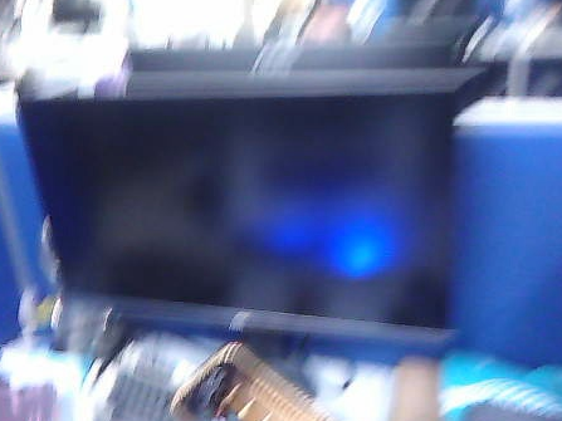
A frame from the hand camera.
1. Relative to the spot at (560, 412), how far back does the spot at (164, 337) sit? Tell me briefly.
The spot at (164, 337) is farther by 10.6 in.
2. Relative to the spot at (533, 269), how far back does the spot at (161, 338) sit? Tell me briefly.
The spot at (161, 338) is farther by 10.1 in.
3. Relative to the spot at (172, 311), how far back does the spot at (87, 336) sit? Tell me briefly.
The spot at (87, 336) is farther by 6.1 in.
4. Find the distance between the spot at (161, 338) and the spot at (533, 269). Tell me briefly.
About 27.0 in, straight-line.
